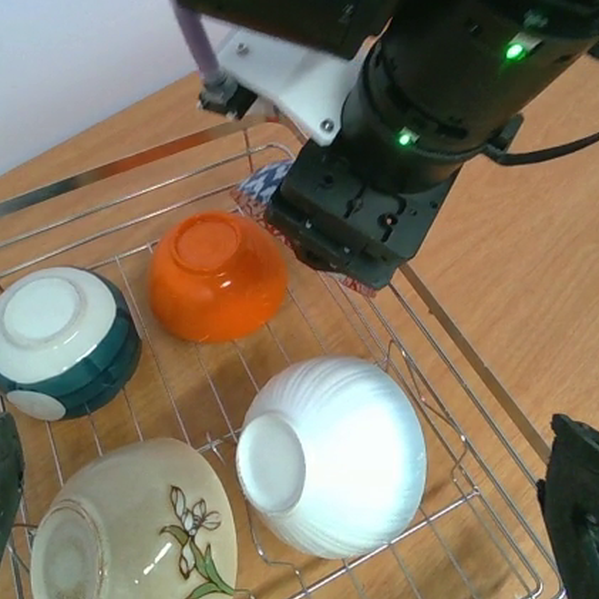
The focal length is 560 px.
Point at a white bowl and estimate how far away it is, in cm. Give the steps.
Pixel: (330, 444)
Edges: (287, 368), (376, 546)
Span in the image = sqrt((376 - 287)**2 + (546 - 368)**2) = 199 px
True span ~ 10.6 cm
Depth = focal length * true span / span in the image = 560 * 10.6 / 199 = 29.8 cm
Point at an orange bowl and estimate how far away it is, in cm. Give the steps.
Pixel: (216, 273)
Edges: (151, 276), (286, 276)
Span in the image = 286 - 151 = 135 px
True span ~ 10.5 cm
Depth = focal length * true span / span in the image = 560 * 10.5 / 135 = 43.6 cm
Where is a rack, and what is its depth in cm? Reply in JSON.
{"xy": [473, 544], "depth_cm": 37.0}
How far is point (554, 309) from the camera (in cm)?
47.1
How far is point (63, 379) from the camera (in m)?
0.375
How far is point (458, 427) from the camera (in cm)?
40.6
